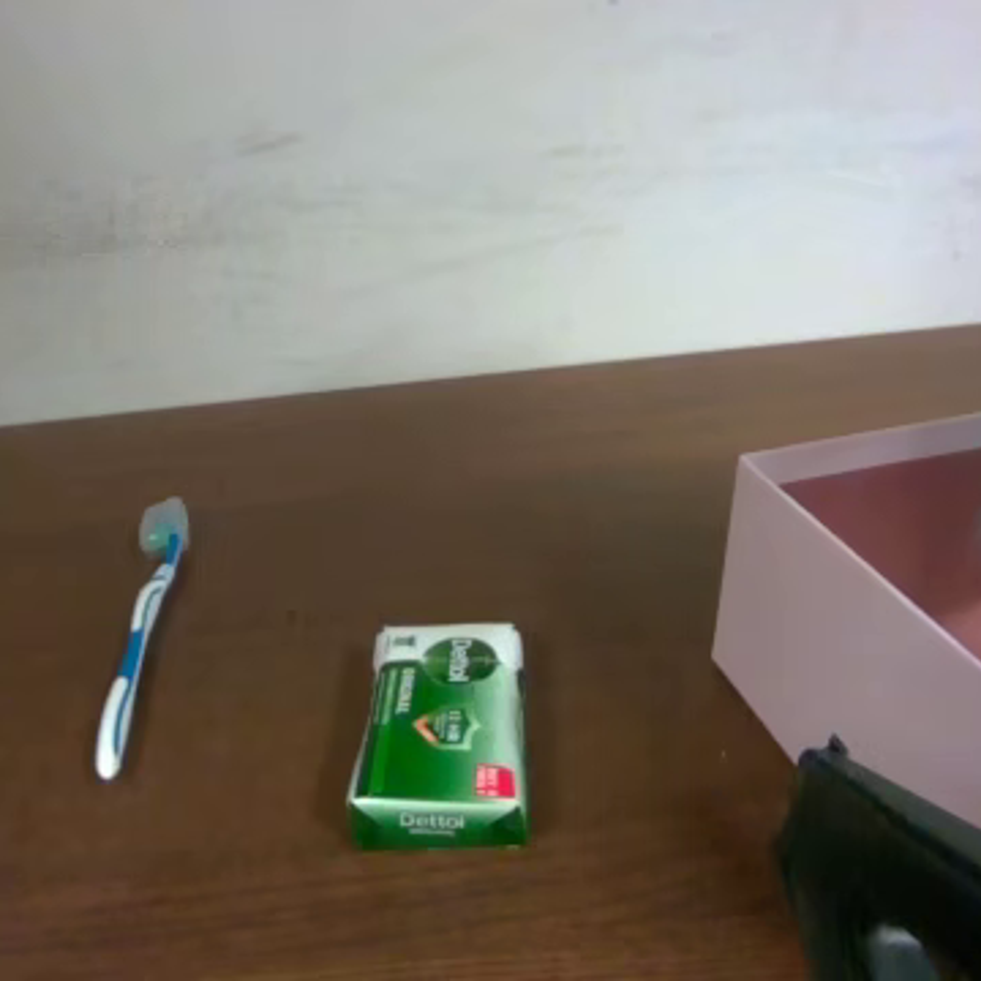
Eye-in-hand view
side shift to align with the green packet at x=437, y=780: Right: 0.023 meters
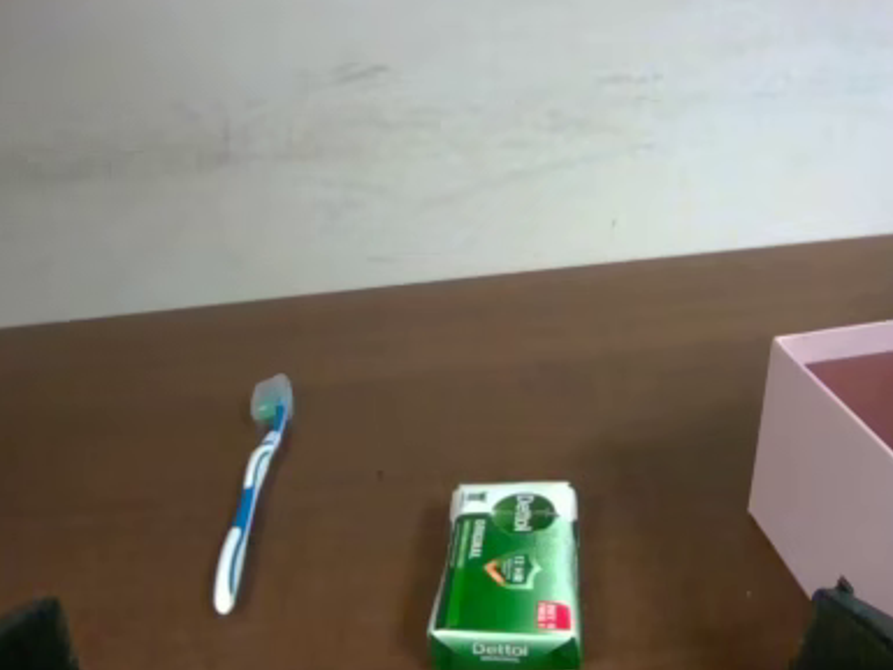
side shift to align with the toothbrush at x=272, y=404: Left: 0.105 meters
